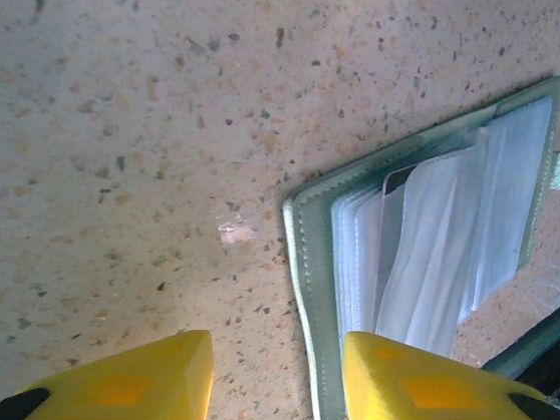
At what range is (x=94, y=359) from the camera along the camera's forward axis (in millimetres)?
89

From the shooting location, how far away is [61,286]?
0.260 ft

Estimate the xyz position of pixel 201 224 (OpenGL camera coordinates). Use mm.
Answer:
(-19, -3, -94)

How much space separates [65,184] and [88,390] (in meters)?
0.037

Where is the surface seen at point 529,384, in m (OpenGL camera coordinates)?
(0.218, -0.153, -0.344)

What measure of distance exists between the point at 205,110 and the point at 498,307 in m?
0.231

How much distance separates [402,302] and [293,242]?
0.054 metres

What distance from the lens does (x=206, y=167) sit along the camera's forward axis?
0.296ft

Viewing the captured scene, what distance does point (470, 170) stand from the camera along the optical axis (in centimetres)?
14.1

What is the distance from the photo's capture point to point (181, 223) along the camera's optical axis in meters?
0.091

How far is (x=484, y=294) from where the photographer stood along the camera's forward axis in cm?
19.3

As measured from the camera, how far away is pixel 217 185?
9.3 centimetres

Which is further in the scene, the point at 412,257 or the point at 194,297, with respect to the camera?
the point at 412,257

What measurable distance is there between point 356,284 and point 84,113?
85mm

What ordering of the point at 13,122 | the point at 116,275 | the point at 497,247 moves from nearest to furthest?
the point at 13,122
the point at 116,275
the point at 497,247

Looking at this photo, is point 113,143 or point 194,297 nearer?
point 113,143

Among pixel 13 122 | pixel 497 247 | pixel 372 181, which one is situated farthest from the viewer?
pixel 497 247

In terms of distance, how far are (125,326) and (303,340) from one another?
6.4 cm

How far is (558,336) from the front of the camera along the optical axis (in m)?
0.365

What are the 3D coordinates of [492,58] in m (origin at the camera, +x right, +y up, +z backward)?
(0.079, 0.057, -0.146)

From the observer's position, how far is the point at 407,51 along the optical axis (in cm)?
11.8

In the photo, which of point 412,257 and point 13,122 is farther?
point 412,257
